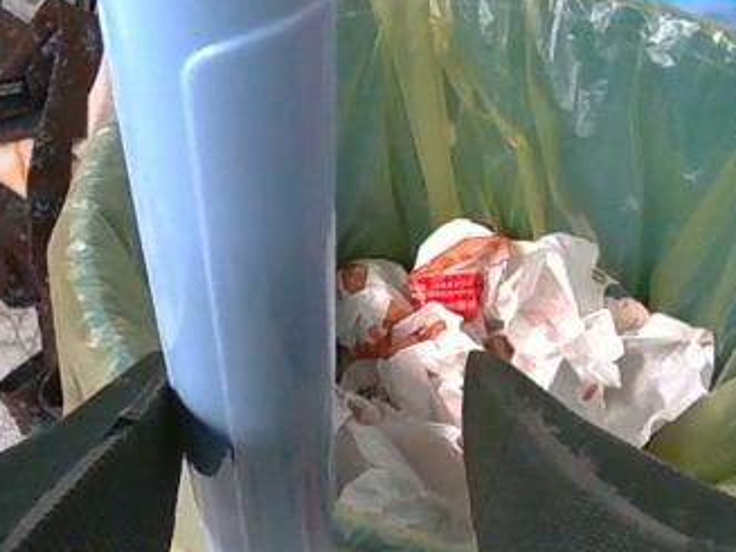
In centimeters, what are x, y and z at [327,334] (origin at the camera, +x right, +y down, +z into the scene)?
(-0.6, 0.8, 11.8)

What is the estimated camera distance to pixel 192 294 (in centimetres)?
10.3

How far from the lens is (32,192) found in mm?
537

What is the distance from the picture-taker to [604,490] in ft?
0.283

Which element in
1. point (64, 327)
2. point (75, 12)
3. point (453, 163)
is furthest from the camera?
point (75, 12)

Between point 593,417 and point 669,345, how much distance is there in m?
0.046

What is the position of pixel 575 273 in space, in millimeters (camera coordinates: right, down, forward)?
(78, -1, 336)

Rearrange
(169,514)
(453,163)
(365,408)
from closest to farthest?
(169,514)
(365,408)
(453,163)

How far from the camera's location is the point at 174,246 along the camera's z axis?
9.9 cm

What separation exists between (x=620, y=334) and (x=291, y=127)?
0.262 m

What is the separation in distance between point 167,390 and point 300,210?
0.041 m

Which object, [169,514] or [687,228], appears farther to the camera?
[687,228]

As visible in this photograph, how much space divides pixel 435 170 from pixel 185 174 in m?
0.299

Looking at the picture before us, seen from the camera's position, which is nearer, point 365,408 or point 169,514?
point 169,514

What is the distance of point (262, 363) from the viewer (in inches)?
4.40

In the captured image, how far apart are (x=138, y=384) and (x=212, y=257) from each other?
32mm

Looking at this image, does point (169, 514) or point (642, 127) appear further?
point (642, 127)

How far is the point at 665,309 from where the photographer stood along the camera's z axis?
0.358 meters

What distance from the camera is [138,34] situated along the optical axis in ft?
0.266

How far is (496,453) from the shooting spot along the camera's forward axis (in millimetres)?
114

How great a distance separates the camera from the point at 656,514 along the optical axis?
0.262 ft

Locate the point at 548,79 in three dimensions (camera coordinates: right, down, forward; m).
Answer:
(0.071, -0.077, 0.347)

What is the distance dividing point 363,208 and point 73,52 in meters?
0.279
